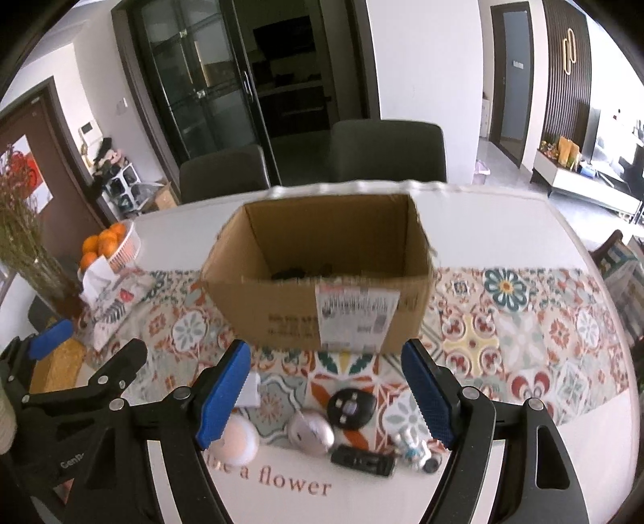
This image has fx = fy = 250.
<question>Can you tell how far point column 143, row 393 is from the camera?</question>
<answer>About 12.3 inches.</answer>
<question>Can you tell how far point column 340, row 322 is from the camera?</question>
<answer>About 9.9 inches.</answer>
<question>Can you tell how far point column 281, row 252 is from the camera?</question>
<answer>About 15.3 inches.</answer>
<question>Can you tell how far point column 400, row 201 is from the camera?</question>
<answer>About 11.5 inches.</answer>
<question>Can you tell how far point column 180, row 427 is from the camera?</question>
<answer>About 2.2 inches.</answer>
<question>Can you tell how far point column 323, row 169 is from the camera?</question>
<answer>About 87.4 inches.</answer>
